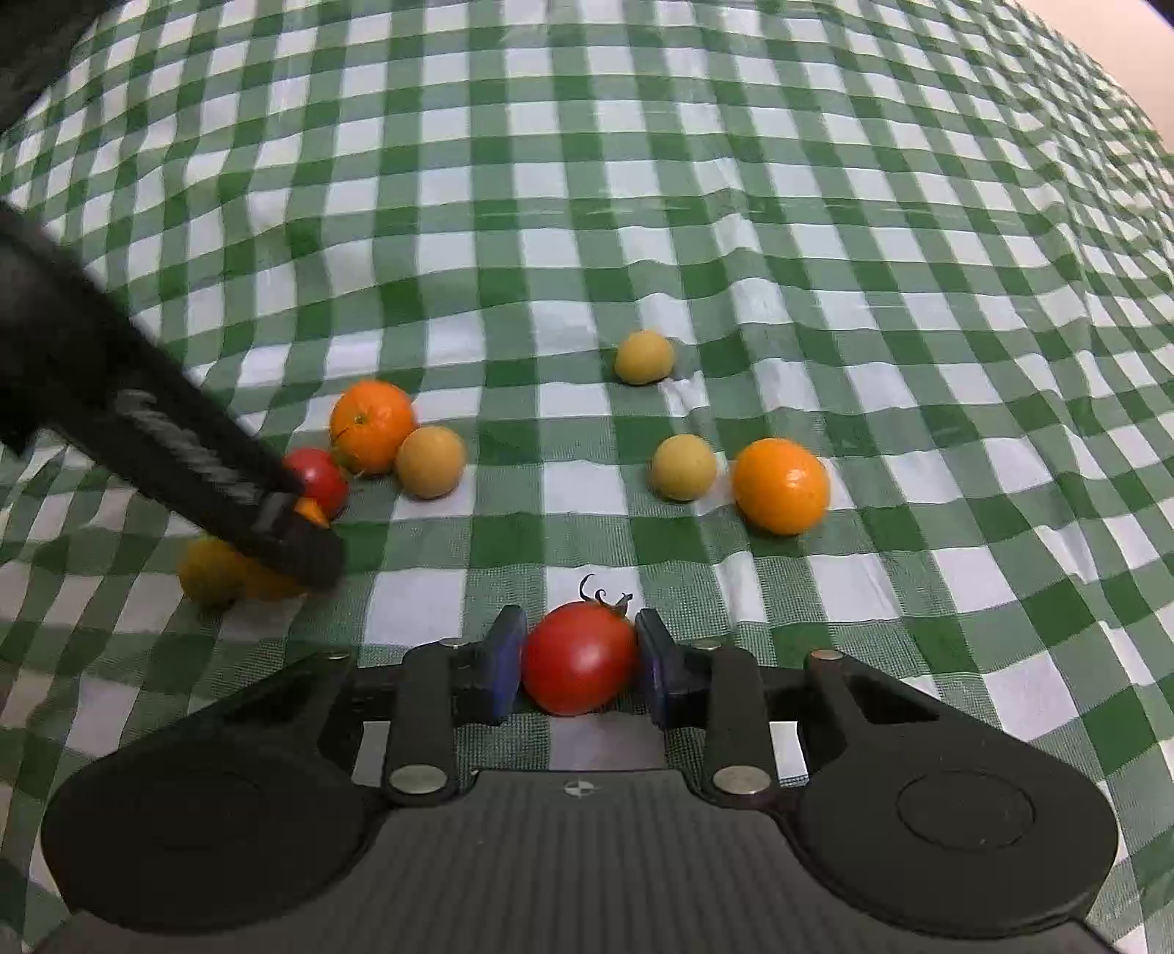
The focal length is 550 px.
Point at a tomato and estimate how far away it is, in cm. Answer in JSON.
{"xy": [580, 654], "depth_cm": 12.9}
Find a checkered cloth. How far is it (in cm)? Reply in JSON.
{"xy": [894, 227], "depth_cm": 29.4}
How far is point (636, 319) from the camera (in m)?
0.29
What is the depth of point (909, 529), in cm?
19.5
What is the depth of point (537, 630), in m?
0.13
